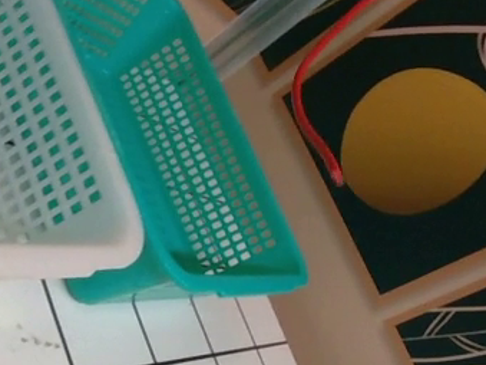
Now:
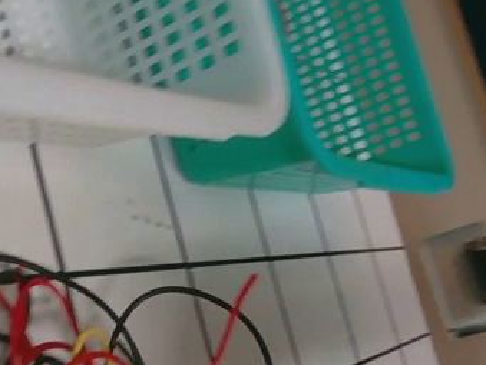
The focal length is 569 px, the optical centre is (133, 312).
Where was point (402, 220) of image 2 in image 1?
[281, 317]
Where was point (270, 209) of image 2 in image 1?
[155, 319]
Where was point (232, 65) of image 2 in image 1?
[96, 210]
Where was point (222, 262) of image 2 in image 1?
out of view
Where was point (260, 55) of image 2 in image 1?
[115, 203]
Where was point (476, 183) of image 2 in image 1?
[342, 280]
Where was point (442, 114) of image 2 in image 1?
[306, 223]
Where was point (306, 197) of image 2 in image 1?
[188, 305]
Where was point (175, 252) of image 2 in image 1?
out of view
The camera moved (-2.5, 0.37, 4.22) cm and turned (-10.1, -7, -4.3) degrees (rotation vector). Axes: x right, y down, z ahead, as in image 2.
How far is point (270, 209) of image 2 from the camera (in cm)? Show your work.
Match in image 1: (155, 319)
Lens distortion: small
Corrected for the turn = (155, 319) rotated by (10.1, 7, 4.3) degrees = (229, 222)
Disparity in x = 229 − 270 = -41 px
Pixels from centre = 229 − 133 = 96 px
Depth = (focal length × move right − pixels from centre × move ahead) / disparity = (569 × (-2.5) − 96 × 4.22) / (-41) = (-1422.5 − 405.12) / (-41) = -1827.62 / (-41) = 44.6 cm
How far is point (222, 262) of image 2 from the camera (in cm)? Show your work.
Match in image 1: out of view, so can't triangulate
Depth ≈ 38.7 cm
